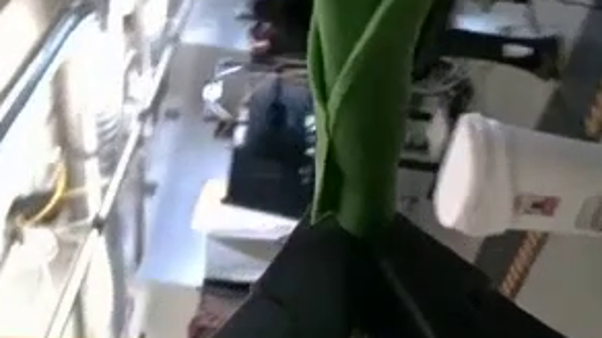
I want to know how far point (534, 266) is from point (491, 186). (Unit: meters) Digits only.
0.95

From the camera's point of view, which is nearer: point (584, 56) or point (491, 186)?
point (491, 186)

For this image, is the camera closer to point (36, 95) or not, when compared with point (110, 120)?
yes

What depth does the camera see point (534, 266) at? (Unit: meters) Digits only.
3.12

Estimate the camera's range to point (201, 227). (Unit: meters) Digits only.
5.60

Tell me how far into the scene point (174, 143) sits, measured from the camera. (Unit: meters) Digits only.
5.36

